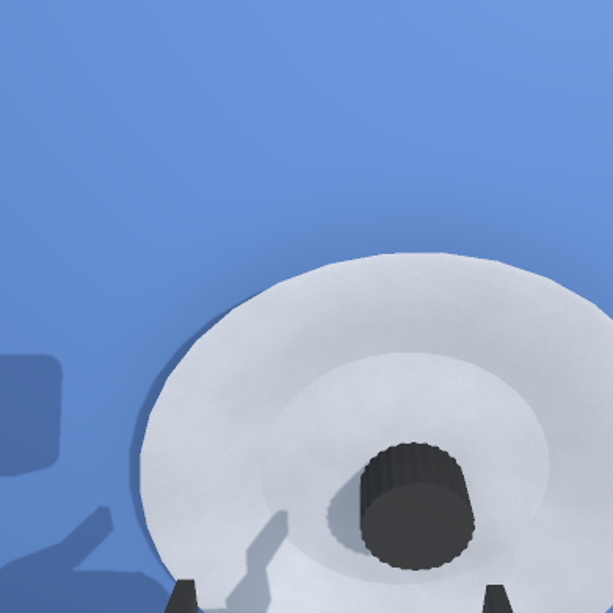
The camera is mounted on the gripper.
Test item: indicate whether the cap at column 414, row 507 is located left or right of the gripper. right
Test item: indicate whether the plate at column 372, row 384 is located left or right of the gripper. right
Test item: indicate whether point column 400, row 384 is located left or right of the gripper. right
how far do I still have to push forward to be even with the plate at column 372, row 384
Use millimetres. 115 mm
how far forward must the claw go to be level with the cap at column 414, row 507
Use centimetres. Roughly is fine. 9 cm
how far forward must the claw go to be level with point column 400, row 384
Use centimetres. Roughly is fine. 11 cm
